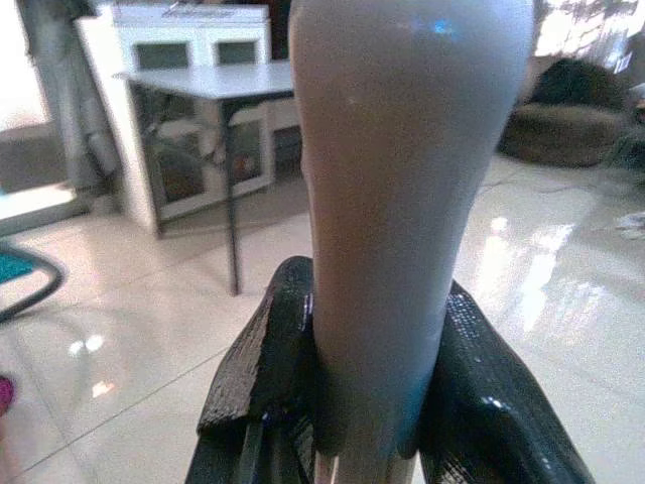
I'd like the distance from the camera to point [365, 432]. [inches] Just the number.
3

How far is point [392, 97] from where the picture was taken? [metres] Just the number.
0.06

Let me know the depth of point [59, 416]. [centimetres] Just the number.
96

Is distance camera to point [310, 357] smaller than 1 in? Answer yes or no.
no

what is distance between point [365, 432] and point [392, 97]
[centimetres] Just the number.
5

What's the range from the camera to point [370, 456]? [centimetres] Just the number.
7

